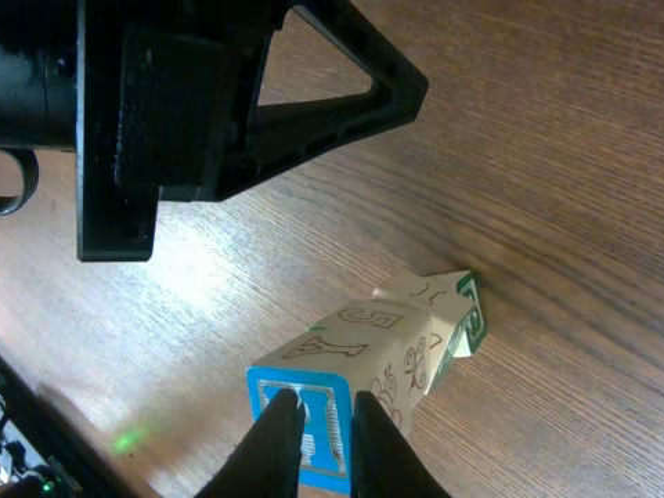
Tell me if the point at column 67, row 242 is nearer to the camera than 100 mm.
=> no
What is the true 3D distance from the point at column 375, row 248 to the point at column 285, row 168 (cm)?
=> I get 10.1 cm.
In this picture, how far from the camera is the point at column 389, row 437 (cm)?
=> The camera is 7.1 cm from the point at column 389, row 437.
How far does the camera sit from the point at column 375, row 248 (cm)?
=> That's 22.2 cm.
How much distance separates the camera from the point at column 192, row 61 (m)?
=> 0.073 m, roughly.
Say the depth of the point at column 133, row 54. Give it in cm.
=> Its depth is about 6.8 cm.
